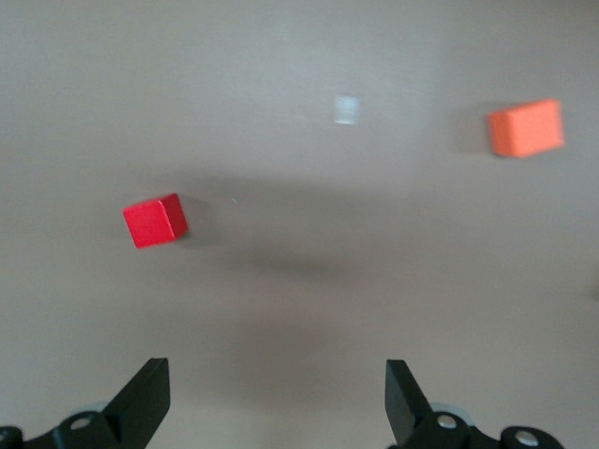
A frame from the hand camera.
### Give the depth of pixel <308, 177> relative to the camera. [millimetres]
about 448 mm

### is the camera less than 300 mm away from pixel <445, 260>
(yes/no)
no

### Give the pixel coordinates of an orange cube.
<525, 127>

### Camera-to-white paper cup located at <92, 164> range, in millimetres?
I can't see the white paper cup here.

